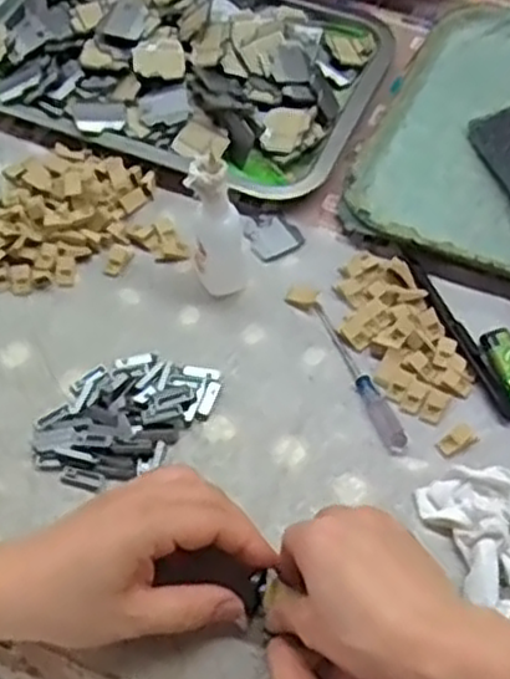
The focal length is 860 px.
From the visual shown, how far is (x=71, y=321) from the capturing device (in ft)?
1.88

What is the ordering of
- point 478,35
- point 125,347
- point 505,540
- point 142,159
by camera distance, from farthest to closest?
1. point 478,35
2. point 142,159
3. point 125,347
4. point 505,540

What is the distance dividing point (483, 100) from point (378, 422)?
1.002 ft

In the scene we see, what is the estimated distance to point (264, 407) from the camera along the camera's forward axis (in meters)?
0.53

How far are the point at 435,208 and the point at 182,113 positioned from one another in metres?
0.20

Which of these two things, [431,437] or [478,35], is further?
[478,35]

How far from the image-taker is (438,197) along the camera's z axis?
0.63 m

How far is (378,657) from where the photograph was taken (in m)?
0.35

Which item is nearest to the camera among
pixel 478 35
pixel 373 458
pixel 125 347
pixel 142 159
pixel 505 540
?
pixel 505 540

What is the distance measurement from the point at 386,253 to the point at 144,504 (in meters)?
0.27

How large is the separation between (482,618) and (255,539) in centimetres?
13.6

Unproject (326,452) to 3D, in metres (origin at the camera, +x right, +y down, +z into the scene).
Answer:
(0.043, 0.067, 0.513)

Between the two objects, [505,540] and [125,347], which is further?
[125,347]

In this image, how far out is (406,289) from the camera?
0.57m

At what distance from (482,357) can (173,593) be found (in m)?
0.24

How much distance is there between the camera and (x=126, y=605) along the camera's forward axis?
415mm

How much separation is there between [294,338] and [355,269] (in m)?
0.07

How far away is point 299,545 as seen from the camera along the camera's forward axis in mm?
406

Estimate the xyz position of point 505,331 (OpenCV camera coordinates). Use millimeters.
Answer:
(160, -5, 544)

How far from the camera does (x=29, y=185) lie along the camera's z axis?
62.4 cm

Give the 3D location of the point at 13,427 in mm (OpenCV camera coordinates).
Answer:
(-146, 53, 530)

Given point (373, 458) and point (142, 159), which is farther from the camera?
point (142, 159)

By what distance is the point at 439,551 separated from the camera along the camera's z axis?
47.2cm
